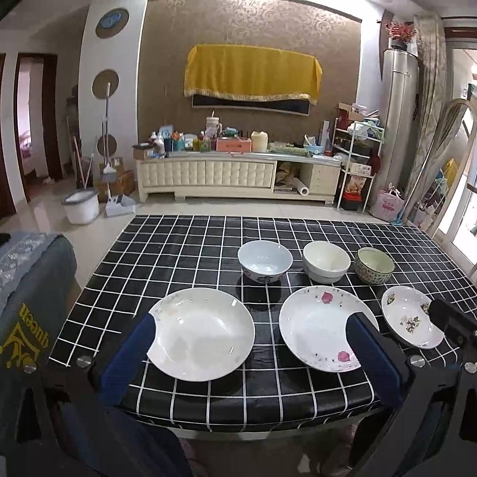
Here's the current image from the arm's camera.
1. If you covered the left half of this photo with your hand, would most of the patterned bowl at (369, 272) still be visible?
yes
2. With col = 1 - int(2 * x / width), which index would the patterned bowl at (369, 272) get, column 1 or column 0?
column 0
